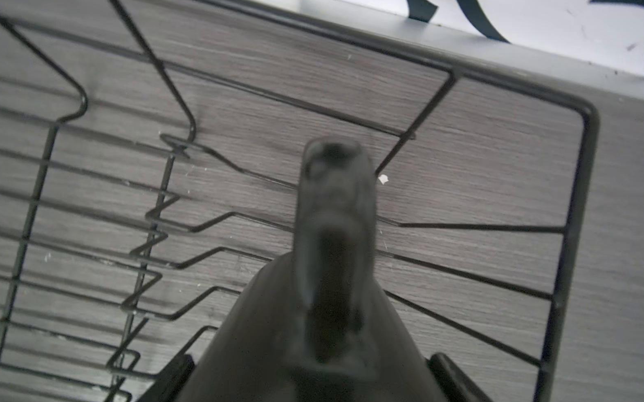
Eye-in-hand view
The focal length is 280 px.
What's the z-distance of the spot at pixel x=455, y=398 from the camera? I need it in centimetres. 7.9 cm
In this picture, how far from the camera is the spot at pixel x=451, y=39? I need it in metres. 0.250 m
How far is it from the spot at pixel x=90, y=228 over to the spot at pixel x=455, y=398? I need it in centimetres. 23.7 cm
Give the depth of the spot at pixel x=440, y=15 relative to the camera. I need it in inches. 9.6 in
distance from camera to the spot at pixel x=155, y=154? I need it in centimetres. 20.1 cm
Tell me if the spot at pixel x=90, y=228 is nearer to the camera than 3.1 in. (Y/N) N
